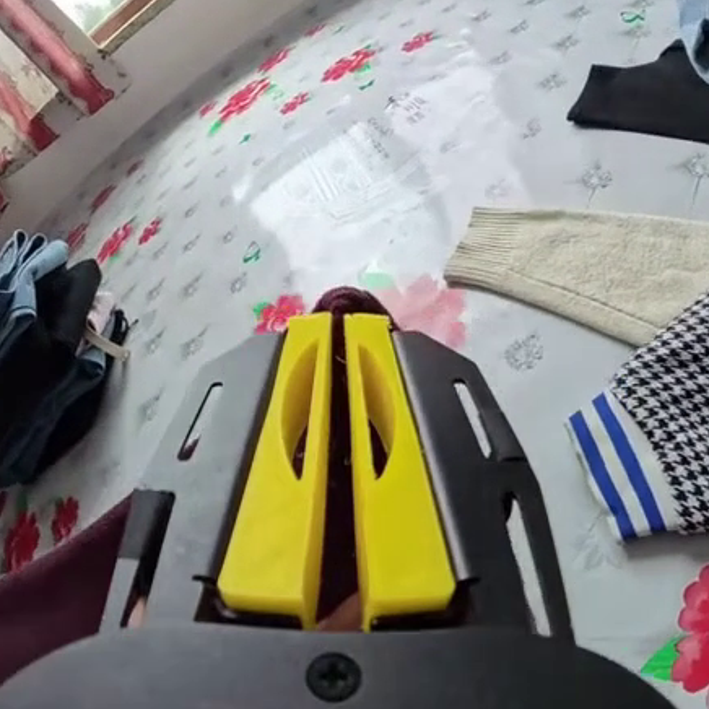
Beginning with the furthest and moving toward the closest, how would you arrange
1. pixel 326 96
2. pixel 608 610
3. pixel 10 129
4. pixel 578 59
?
pixel 10 129, pixel 326 96, pixel 578 59, pixel 608 610

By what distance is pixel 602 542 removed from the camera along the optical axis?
0.309 meters

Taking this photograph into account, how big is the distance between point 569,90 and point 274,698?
2.444 ft

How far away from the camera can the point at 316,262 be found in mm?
639

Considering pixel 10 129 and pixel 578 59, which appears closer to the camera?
pixel 578 59

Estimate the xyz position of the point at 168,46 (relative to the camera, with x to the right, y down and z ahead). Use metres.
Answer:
(-0.641, -1.076, 1.286)

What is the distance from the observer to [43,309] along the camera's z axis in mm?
628

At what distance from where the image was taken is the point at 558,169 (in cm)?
50.4

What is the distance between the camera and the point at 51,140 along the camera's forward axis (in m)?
1.361

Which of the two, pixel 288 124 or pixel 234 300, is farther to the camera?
pixel 288 124

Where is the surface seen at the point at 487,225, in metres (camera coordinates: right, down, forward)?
(0.155, -0.148, 0.504)

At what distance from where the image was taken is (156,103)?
143.8cm

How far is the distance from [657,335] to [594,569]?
0.193 metres

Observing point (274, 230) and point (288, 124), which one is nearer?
point (274, 230)

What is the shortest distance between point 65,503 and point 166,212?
71.2 cm

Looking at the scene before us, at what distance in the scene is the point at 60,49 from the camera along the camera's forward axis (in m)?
1.117

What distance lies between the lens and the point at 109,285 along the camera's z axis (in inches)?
39.07

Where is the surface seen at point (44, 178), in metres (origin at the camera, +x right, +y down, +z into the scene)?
(-1.241, -0.699, 1.480)

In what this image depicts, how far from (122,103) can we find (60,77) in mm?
259

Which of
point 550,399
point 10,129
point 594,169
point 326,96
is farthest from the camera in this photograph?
point 10,129

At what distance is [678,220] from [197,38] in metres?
1.603

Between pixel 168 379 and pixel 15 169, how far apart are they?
144.3 cm

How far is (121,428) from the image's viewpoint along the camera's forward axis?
0.674 meters
